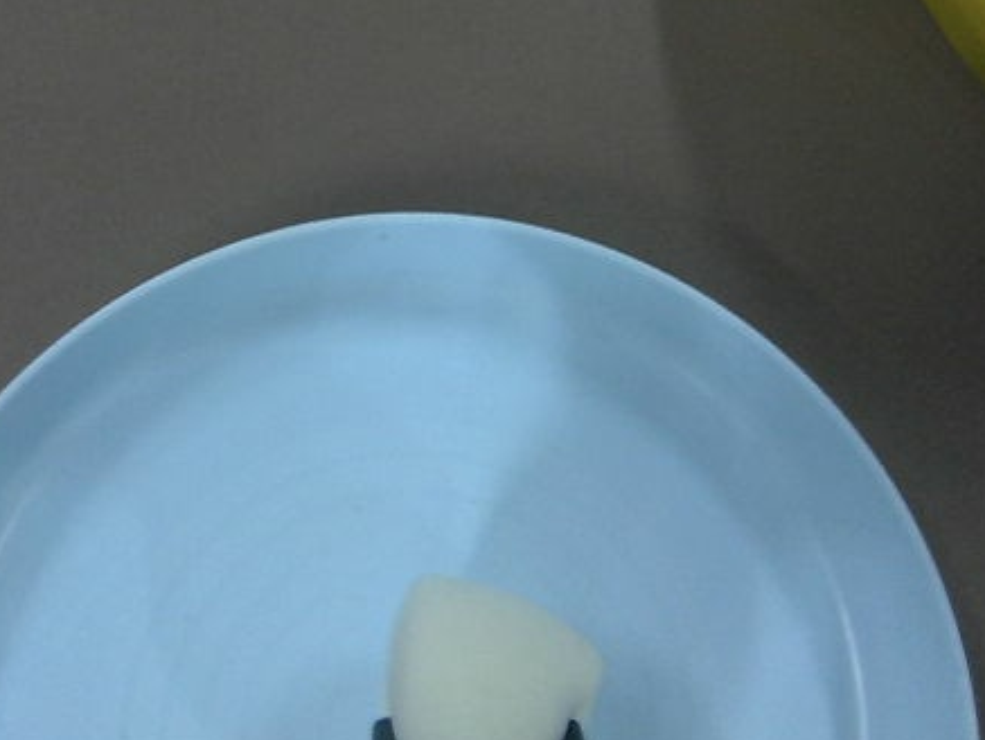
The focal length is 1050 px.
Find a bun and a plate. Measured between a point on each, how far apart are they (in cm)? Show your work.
Bun: pixel (492, 675), depth ≈ 15.9 cm
Plate: pixel (246, 461), depth ≈ 18.8 cm
Difference across the image ≈ 4.9 cm
Depth difference = 18.8 − 15.9 = 2.9 cm
Distance = √(difference across the image² + depth difference²) = √(4.9² + 2.9²) = 5.7 cm
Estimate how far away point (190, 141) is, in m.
0.20
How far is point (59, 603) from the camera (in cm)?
18.3
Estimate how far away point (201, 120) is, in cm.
19.9
